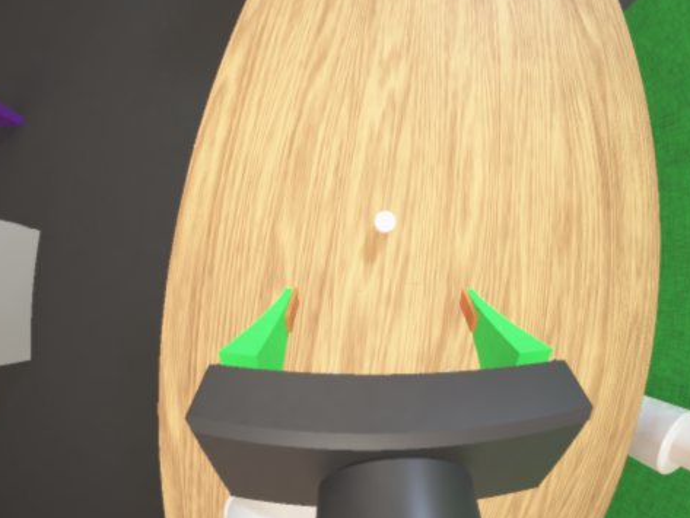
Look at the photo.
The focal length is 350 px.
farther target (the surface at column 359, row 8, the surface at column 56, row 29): surface at column 56, row 29
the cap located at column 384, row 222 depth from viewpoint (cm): 28
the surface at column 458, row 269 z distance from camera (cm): 30
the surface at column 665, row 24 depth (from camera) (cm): 32
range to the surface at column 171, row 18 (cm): 117
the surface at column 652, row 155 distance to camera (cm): 29
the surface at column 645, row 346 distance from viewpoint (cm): 28
